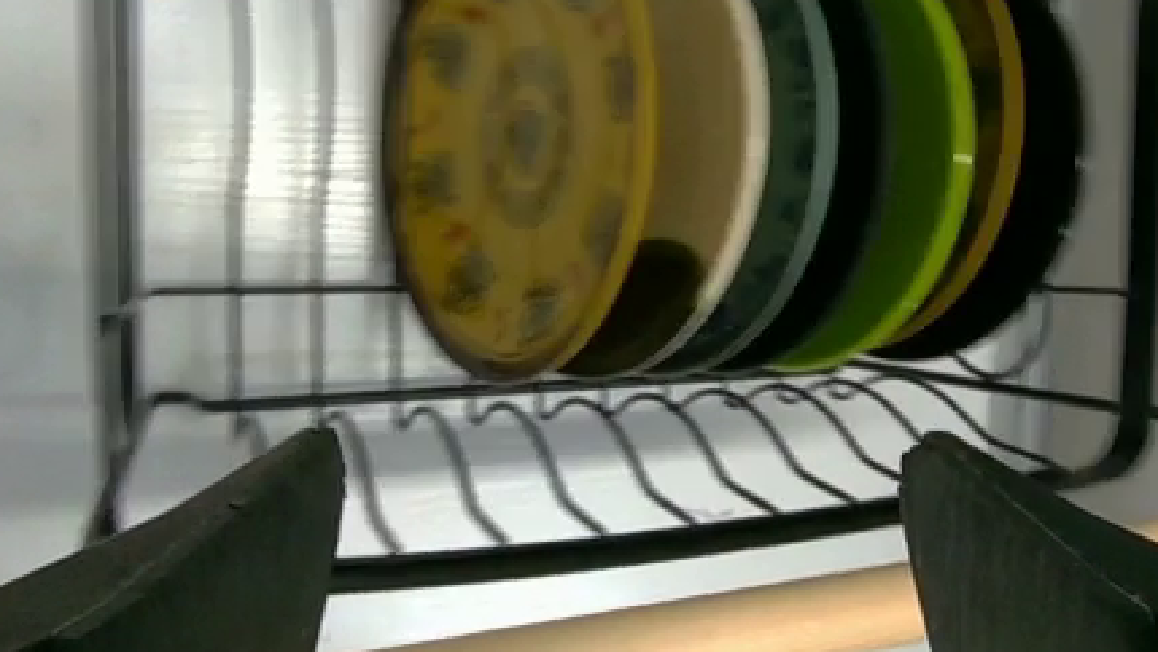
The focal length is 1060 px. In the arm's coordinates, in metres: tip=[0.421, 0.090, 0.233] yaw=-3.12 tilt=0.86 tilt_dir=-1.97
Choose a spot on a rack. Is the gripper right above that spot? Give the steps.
Rack: pixel (284, 297)
Spot straight below the gripper: (327, 305)
Gap right in the image ≈ -0.014 m
Gap up in the image ≈ 0.003 m
Image right, in the arm's axes = (cos(yaw), sin(yaw)) = (cos(-3.12), sin(-3.12)) = (-1.000, -0.022)
Image up, in the arm's axes = (-sin(yaw), cos(yaw)) = (0.022, -1.000)
Move = gap right · image right + gap up · image up = -0.014 · (-1.000, -0.022) + 0.003 · (0.022, -1.000) = (0.014, -0.003) m
Goal = tip + move = (0.421, 0.090) + (0.014, -0.003) = (0.435, 0.087) m
Length of the move = √(0.014² + (-0.003)²) = 0.014 m
Lined up (within 0.02 m)? 0.014 < 0.02, so yes
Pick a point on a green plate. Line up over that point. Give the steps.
Green plate: pixel (930, 173)
Spot straight below the gripper: (327, 305)
Gap right in the image ≈ 0.145 m
Gap up in the image ≈ 0.042 m
Image right, in the arm's axes = (cos(yaw), sin(yaw)) = (cos(-3.12), sin(-3.12)) = (-1.000, -0.022)
Image up, in the arm's axes = (-sin(yaw), cos(yaw)) = (0.022, -1.000)
Move = gap right · image right + gap up · image up = 0.145 · (-1.000, -0.022) + 0.042 · (0.022, -1.000) = (-0.144, -0.045) m
Goal = tip + move = (0.421, 0.090) + (-0.144, -0.045) = (0.277, 0.045) m
Length of the move = √((-0.144)² + (-0.045)²) = 0.151 m
Lined up before moving (within 0.02 m)? 0.151 ≥ 0.02, so no
